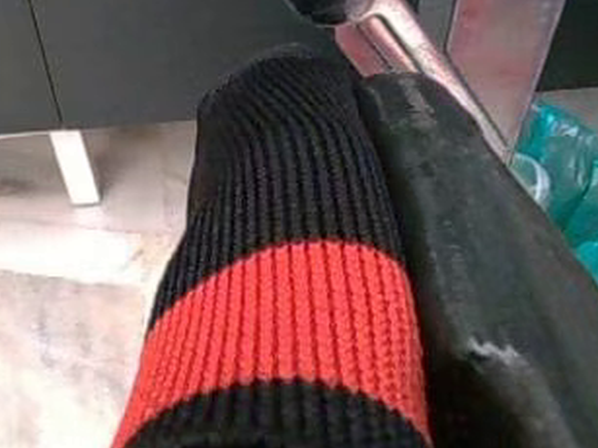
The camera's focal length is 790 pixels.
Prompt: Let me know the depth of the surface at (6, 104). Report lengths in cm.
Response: ~77.1 cm.

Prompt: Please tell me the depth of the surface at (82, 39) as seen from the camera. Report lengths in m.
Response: ~0.721 m.

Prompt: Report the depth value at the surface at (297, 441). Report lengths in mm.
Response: ~66 mm.

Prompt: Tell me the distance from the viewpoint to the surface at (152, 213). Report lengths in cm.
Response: ~101.1 cm.

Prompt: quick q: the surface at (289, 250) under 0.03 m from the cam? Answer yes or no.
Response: No.

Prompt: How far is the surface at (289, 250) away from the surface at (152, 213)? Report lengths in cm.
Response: ~96.7 cm.

